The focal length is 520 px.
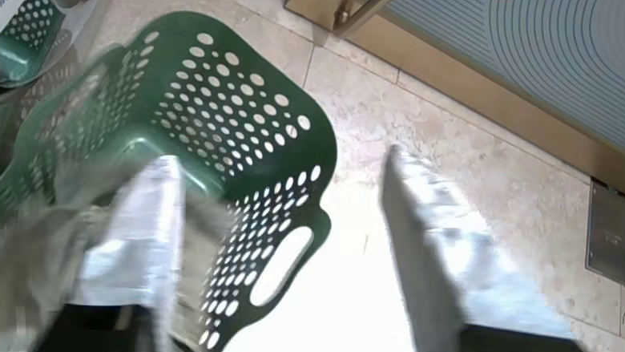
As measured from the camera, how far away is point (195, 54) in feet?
2.12

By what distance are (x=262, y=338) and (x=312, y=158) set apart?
366 millimetres

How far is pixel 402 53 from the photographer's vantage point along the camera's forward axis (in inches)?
43.18

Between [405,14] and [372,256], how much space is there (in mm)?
454

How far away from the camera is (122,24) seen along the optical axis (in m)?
0.87

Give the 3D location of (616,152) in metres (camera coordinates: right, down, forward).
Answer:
(0.675, -0.051, 1.260)

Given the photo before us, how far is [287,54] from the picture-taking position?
102.9cm

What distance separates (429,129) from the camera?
1161mm

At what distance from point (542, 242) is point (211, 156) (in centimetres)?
82.3

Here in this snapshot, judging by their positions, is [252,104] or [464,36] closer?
[252,104]

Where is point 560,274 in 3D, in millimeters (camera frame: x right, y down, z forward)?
(551, 223, 1242)

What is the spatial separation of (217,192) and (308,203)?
0.29 meters

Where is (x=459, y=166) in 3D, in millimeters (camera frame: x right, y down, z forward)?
(314, -21, 1179)

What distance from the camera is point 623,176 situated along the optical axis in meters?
1.35

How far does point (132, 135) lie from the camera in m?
0.80

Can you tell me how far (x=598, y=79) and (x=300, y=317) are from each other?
0.71m

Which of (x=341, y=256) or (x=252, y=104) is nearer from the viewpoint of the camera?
(x=252, y=104)

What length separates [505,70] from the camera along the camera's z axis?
42.48 inches

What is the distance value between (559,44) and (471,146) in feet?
0.98

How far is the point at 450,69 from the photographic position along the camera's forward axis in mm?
1111

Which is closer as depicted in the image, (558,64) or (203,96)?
(203,96)
